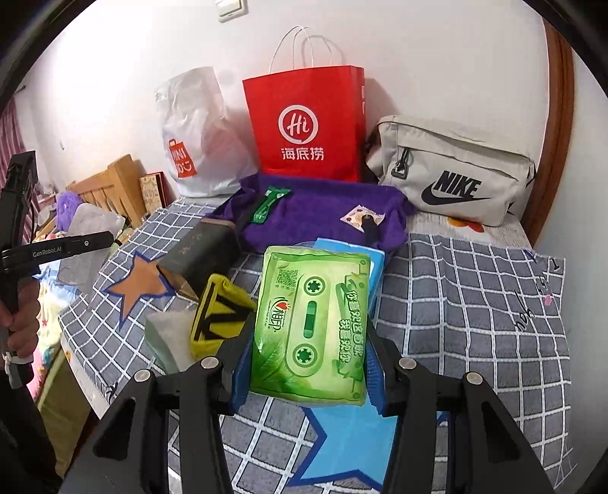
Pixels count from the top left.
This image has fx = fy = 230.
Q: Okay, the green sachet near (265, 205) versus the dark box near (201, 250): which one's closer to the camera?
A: The nearer one is the dark box.
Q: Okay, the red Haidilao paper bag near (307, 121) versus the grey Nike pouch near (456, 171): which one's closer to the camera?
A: The nearer one is the grey Nike pouch.
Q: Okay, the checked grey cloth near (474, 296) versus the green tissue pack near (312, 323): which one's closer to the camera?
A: The nearer one is the green tissue pack.
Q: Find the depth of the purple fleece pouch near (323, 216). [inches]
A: Depth: 16.9 inches.
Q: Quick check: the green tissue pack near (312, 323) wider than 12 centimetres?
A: No.
